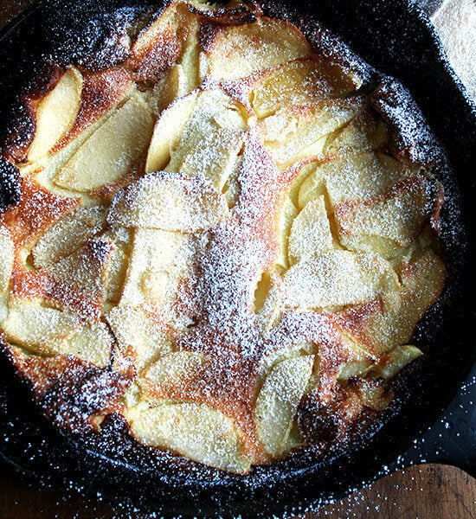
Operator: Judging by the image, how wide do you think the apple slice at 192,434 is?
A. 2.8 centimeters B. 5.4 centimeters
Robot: A. 2.8 centimeters
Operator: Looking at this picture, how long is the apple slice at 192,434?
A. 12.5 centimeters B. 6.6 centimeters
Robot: B. 6.6 centimeters
